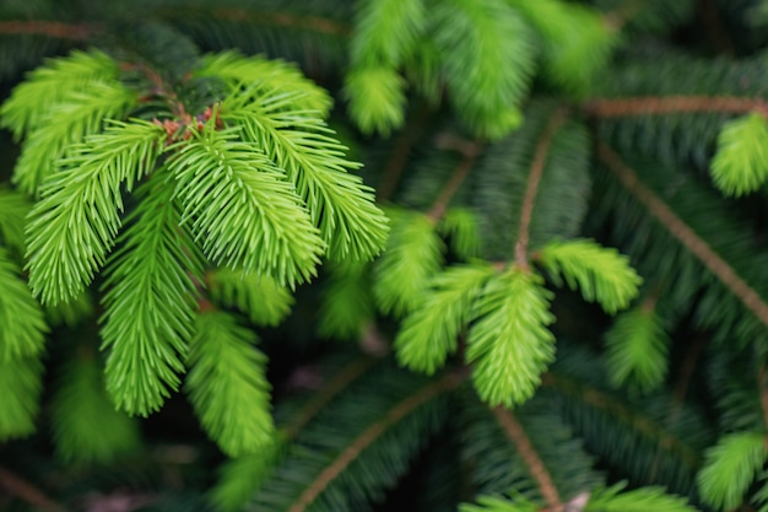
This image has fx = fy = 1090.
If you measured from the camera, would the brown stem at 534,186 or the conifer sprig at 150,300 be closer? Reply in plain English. In this photo, of the brown stem at 534,186 and the conifer sprig at 150,300, the one closer to the camera is the conifer sprig.
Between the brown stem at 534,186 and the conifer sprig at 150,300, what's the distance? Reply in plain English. distance from the brown stem at 534,186 to the conifer sprig at 150,300 is roughly 5.8 inches
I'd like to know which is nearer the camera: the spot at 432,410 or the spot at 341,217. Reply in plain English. Comparing how far the spot at 432,410 and the spot at 341,217 are from the camera, the nearer is the spot at 341,217.
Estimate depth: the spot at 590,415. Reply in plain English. In camera coordinates, the spot at 590,415 has a depth of 15.7 inches.
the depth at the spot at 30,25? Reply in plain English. The depth at the spot at 30,25 is 15.4 inches.
